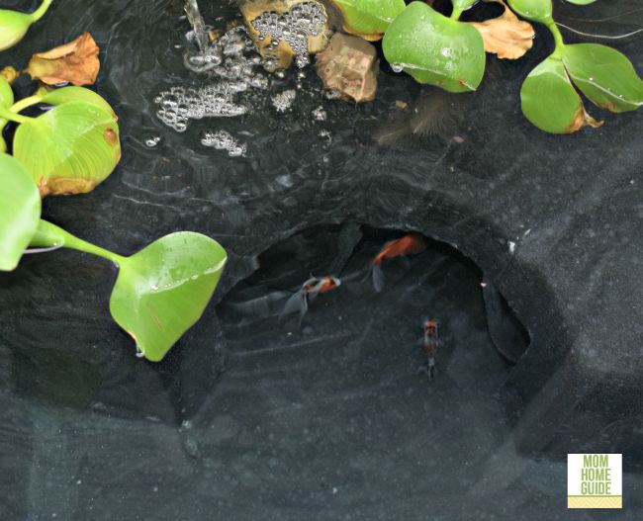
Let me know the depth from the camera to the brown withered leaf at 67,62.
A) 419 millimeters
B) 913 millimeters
B
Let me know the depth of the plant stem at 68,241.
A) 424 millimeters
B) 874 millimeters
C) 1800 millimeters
B
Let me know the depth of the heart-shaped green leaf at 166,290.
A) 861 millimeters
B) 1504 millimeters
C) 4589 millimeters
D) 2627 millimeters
A
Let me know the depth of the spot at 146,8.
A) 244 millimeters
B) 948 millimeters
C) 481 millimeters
B
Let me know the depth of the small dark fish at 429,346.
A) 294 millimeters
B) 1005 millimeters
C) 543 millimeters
B
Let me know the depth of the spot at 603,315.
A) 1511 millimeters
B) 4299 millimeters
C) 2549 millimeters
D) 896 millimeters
D
